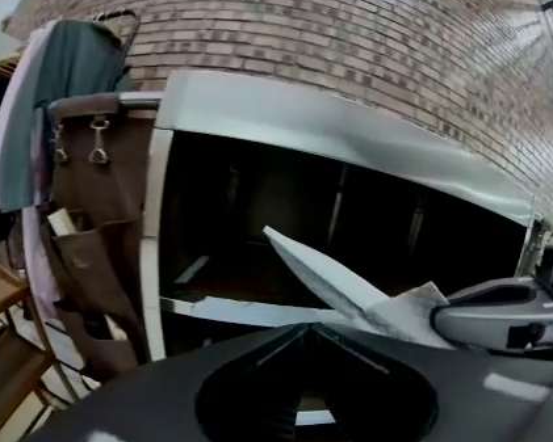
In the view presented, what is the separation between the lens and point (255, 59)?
679 mm

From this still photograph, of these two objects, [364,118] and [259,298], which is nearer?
[364,118]

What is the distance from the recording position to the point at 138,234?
0.848 ft

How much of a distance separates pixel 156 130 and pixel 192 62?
737mm

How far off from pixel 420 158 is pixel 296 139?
0.568 feet

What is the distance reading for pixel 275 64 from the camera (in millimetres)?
682

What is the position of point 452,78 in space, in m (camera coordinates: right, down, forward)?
(0.855, -0.755, 0.653)

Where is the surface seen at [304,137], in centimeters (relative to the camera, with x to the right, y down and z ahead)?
(3.1, -10.0, 22.4)

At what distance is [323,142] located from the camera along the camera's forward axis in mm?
224

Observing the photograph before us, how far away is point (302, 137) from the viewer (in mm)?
224

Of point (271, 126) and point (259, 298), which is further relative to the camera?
point (259, 298)

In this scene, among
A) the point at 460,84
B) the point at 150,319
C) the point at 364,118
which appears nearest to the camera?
the point at 364,118

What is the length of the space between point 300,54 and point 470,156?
2.485 feet

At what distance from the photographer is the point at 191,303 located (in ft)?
0.91

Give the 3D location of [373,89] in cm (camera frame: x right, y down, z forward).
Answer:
(38.5, -55.6, 68.6)

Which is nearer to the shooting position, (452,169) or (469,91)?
(452,169)

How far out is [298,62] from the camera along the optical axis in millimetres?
677

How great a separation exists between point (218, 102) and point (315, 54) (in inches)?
28.93

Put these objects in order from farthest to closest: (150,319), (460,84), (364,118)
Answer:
(460,84)
(150,319)
(364,118)

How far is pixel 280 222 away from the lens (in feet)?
2.25

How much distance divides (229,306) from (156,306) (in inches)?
4.21

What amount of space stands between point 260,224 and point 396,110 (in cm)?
73.7

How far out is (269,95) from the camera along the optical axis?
217 millimetres
